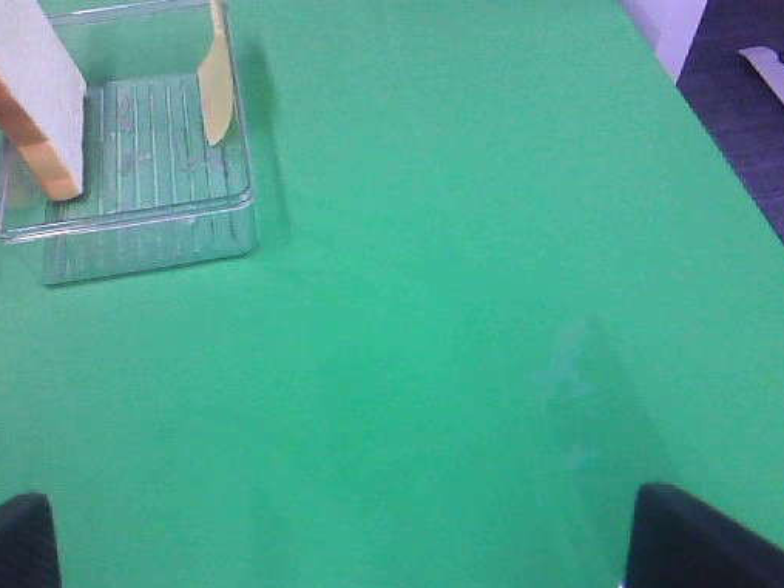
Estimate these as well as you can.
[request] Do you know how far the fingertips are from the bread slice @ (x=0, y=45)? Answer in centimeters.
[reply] 36.7
